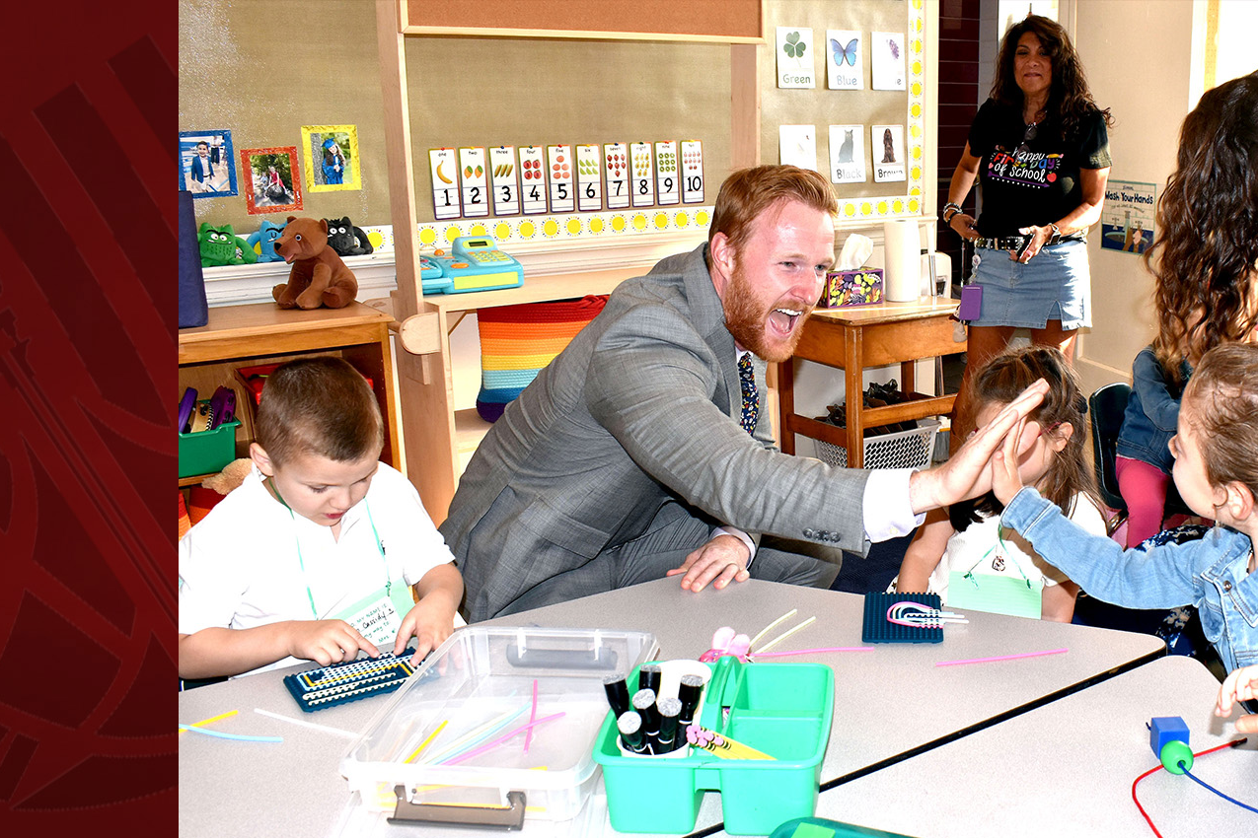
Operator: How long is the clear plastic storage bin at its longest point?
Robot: Approximately 0.34 meters
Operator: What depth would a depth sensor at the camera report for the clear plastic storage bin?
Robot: Approximately 1.56 meters
